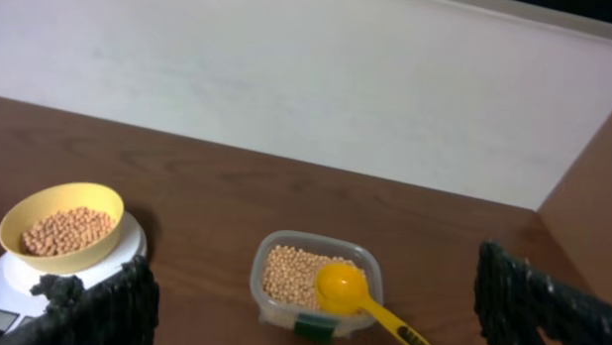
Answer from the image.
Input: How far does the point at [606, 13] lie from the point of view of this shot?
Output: 54.7 centimetres
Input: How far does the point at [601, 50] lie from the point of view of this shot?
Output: 55.3 centimetres
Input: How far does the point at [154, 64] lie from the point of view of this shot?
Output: 60.1 centimetres
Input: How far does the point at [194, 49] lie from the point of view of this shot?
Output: 58.0 centimetres
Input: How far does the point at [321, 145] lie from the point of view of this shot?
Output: 68.4 centimetres
